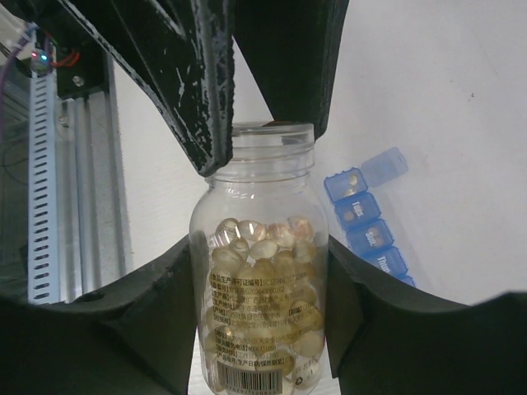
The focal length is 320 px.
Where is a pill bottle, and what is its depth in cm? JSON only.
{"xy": [259, 288], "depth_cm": 9.9}
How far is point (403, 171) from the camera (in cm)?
30.2
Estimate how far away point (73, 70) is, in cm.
43.4
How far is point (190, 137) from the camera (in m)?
0.09
